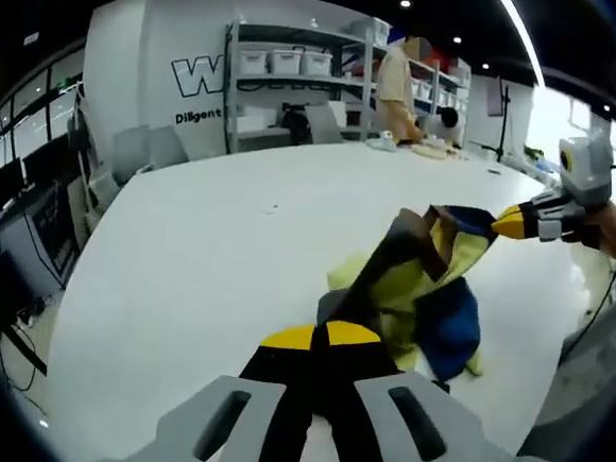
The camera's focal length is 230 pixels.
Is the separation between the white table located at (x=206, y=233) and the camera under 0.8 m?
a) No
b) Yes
b
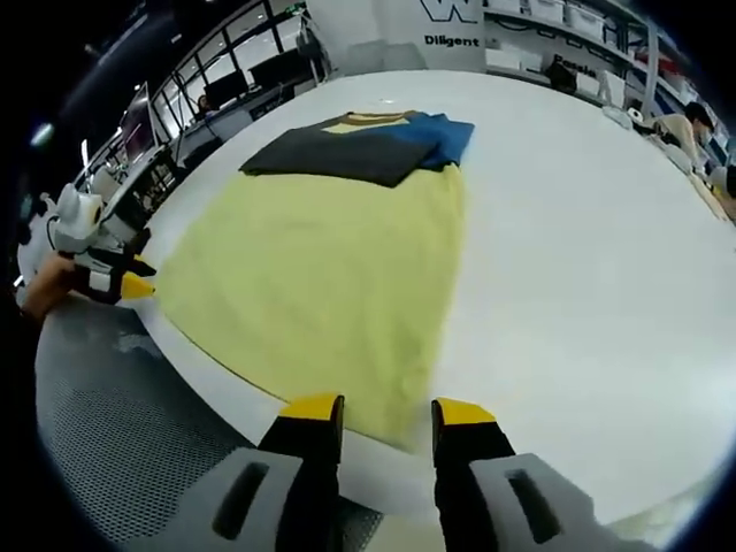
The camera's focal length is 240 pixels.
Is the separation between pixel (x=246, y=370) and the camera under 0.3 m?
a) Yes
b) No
a
